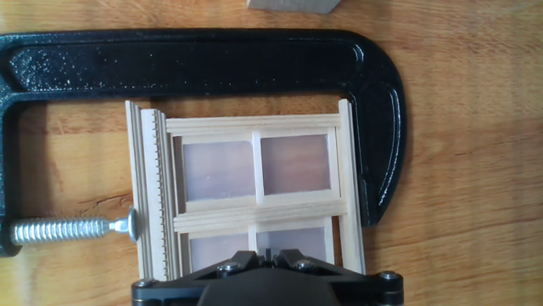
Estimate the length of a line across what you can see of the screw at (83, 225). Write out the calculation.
True size ~ 7.2 cm
Edges: (10, 228), (134, 224)
Apparent size = sqrt((134 - 10)**2 + (228 - 224)**2) = 124 px
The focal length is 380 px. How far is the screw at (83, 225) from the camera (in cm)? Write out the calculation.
Distance from the camera = focal length * true size / apparent size = 380 * 7.2 / 124 = 22.1 cm
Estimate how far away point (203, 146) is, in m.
0.262
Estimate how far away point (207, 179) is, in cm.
26.3
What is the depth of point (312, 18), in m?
0.279
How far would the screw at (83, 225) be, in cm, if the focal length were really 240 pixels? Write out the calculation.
Distance from the camera = focal length * true size / apparent size = 240 * 7.2 / 124 = 13.9 cm
